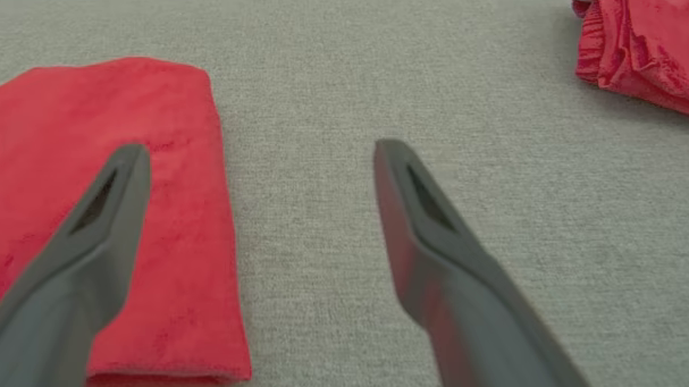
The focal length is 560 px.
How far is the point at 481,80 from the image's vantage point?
33.8 cm

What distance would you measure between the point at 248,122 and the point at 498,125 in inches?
5.10

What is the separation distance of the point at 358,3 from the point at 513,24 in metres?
0.110

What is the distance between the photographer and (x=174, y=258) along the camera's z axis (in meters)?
0.198

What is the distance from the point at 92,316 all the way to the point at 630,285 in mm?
218

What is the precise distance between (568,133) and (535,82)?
49 millimetres

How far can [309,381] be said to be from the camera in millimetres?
201

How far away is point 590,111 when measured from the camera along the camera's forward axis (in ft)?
1.053

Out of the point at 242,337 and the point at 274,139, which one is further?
the point at 274,139

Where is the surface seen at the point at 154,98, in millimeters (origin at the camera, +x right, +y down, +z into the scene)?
(-86, -43, 246)

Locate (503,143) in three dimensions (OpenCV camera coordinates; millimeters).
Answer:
(78, -26, 296)

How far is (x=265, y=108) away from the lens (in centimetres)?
30.3

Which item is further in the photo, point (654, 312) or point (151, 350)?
point (654, 312)

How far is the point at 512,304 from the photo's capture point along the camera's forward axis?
7.8 cm

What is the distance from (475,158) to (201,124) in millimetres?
133

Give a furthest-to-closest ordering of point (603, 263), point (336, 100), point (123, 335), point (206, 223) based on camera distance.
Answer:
point (336, 100), point (603, 263), point (206, 223), point (123, 335)

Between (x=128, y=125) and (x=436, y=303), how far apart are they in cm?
18.6

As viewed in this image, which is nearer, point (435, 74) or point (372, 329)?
point (372, 329)

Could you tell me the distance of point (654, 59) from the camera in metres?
0.293

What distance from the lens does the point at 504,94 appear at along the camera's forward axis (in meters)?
0.327

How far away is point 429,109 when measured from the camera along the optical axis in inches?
12.28

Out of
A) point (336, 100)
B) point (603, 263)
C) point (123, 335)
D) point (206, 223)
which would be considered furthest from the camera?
point (336, 100)

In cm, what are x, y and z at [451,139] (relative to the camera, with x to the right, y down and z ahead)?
(5.3, -2.8, 29.5)
